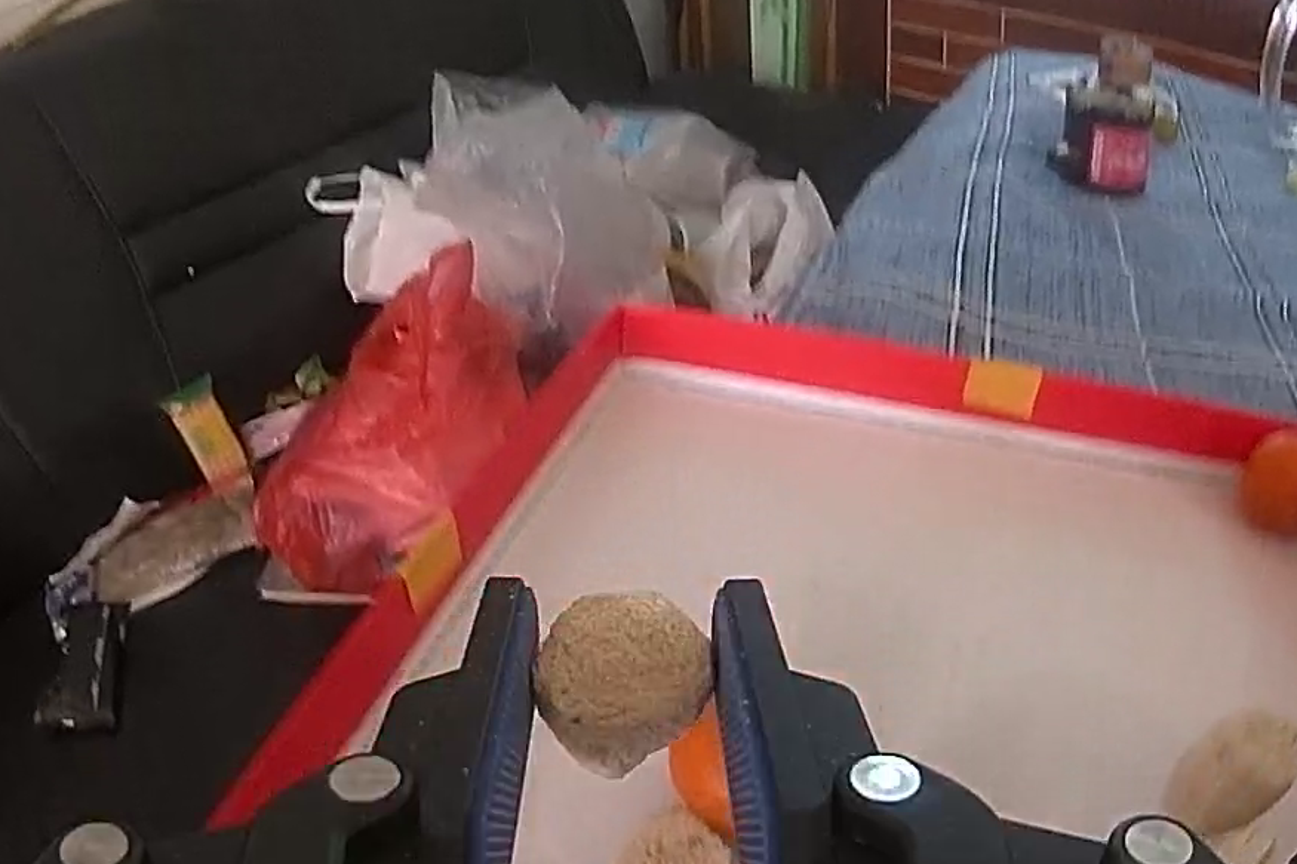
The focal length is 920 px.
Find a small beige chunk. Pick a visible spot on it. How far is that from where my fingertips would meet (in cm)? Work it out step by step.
Where the fingertips would meet: pixel (622, 607), depth ≈ 13.1 cm
Small beige chunk: pixel (620, 666), depth ≈ 11.3 cm
Ahead = object depth - fingertip depth = 11.3 - 13.1 = -1.8 cm
Right of the fingertips ≈ 0.0 cm
Down from the fingertips ≈ 0.3 cm
Straight-line distance = sqrt(ahead^2 + right^2 + down^2) = sqrt((-1.8)^2 + 0.0^2 + 0.3^2) = 1.8 cm
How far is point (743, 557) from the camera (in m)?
0.247
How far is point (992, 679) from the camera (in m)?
0.206
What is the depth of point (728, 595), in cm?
11.5
